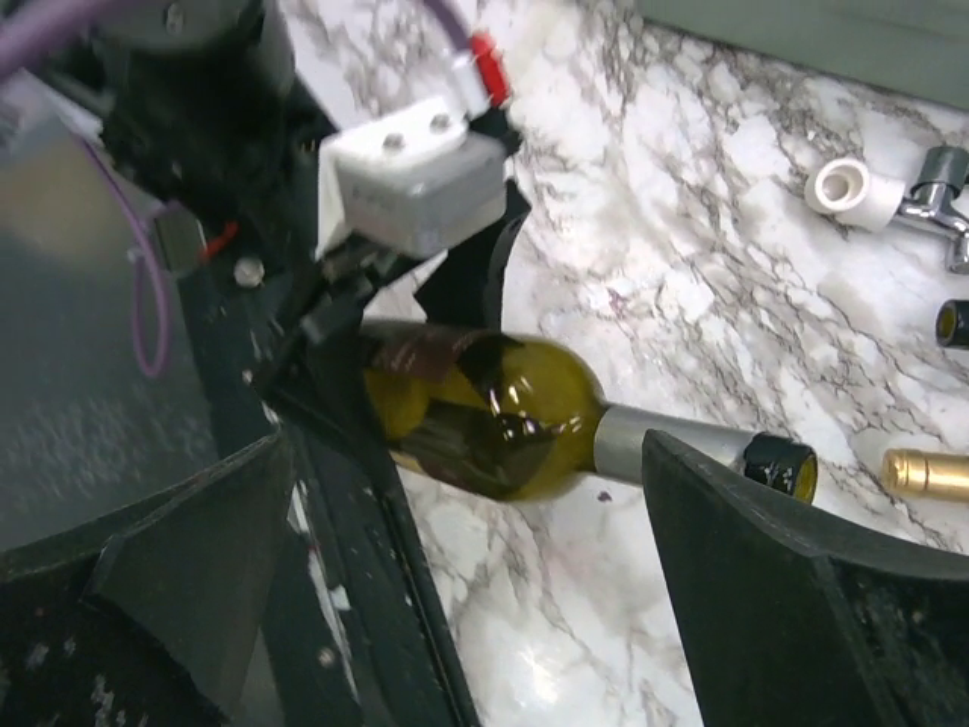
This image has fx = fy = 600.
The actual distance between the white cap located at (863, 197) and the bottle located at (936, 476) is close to 18.1 centimetres.
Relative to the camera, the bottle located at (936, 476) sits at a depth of 33.6 centimetres.
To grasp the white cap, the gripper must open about 3.9 centimetres.
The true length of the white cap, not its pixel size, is 6.2 centimetres.
